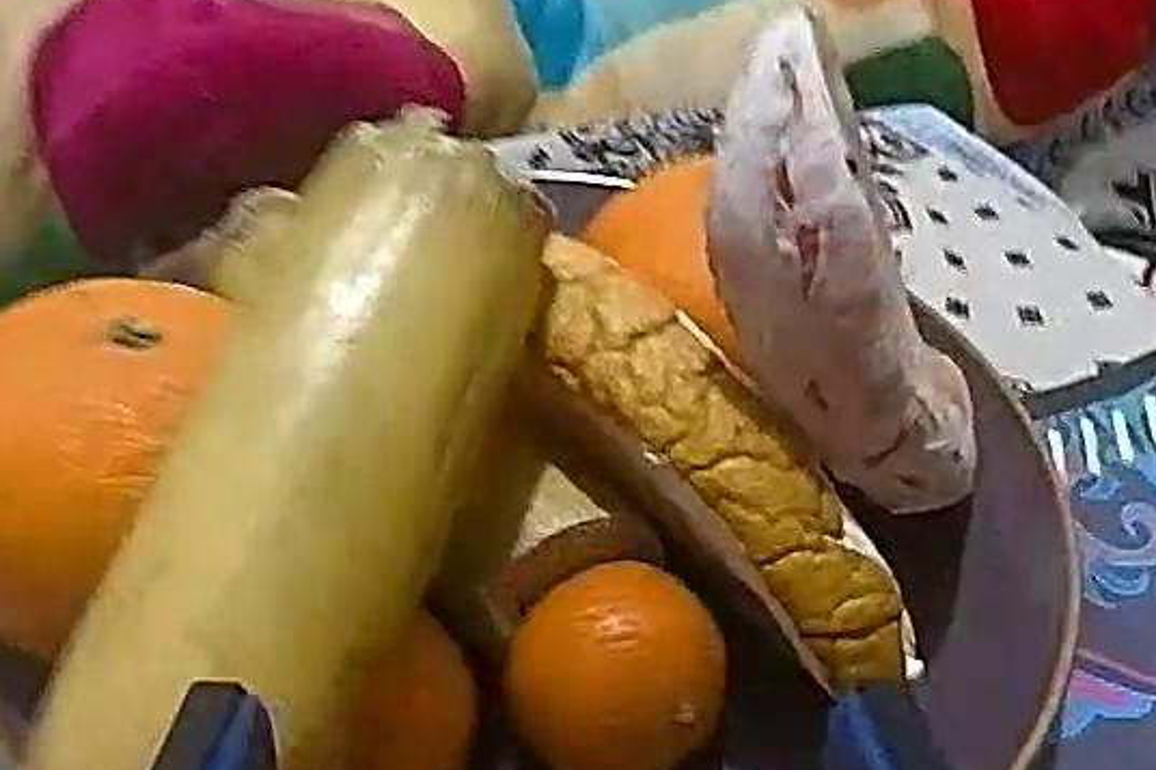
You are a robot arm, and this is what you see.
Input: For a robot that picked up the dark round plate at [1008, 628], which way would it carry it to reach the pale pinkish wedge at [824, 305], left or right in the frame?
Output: left
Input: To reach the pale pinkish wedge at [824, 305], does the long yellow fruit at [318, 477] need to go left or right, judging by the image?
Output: right
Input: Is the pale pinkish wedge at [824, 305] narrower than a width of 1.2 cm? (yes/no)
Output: No.
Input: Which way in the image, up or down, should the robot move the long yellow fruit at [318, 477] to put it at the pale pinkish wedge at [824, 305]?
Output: up
